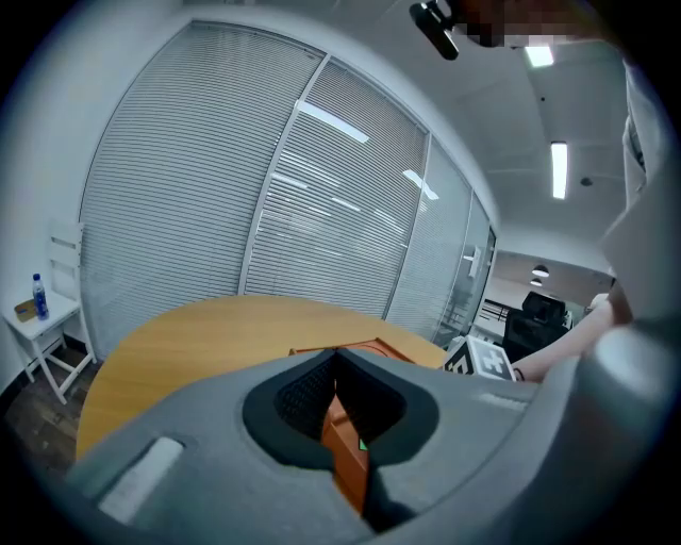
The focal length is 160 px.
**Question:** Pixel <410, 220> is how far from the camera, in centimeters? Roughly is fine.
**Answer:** The camera is 123 cm from pixel <410, 220>.

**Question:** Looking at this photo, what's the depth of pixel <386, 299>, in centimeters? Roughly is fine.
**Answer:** Close to 129 cm.

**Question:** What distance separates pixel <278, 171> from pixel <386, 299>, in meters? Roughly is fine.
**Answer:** My estimate is 1.18 m.

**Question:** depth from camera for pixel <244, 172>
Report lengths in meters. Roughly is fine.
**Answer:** Roughly 0.66 m from the viewpoint.

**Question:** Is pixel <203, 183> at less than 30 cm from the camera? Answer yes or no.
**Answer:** No

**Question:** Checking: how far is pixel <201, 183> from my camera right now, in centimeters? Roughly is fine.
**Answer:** Roughly 57 cm.

